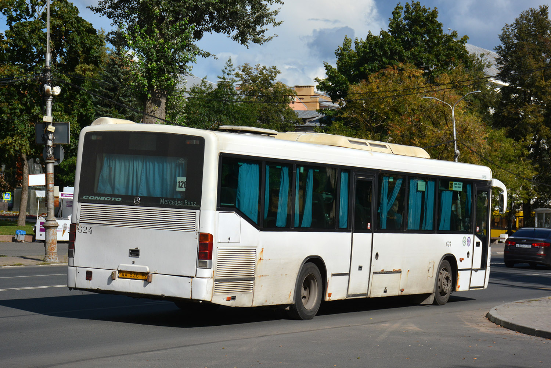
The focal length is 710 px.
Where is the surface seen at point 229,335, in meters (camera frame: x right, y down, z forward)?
(-0.62, 2.01, 9.52)

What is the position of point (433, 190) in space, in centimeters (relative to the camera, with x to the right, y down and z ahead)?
(318, 13, 1440)

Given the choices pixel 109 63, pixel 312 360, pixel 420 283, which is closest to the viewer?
pixel 312 360

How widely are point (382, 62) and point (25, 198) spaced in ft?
103

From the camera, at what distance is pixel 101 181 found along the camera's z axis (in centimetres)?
1029

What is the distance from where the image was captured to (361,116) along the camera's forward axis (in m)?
56.2

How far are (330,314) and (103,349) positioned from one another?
535 centimetres

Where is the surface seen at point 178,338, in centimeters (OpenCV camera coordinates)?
(-124, 197, 912)

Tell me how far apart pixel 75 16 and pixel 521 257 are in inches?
1159

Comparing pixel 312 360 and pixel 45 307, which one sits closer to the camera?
pixel 312 360

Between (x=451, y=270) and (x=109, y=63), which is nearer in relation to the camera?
(x=451, y=270)

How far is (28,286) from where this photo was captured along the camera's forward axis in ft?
49.5

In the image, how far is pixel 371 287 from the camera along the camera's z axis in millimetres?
12648

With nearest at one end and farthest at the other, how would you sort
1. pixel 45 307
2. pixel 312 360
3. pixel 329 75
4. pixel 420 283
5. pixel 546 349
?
pixel 312 360 < pixel 546 349 < pixel 45 307 < pixel 420 283 < pixel 329 75

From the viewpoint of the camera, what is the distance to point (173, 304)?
13141 millimetres

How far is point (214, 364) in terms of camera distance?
24.2 ft

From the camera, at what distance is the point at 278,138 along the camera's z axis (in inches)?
483

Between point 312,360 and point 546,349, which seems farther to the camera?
point 546,349

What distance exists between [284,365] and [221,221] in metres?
2.70

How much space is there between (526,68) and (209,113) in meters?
30.1

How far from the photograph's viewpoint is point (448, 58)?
61062 millimetres

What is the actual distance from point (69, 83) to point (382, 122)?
1028 inches

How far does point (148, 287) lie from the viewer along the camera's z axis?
9703 mm
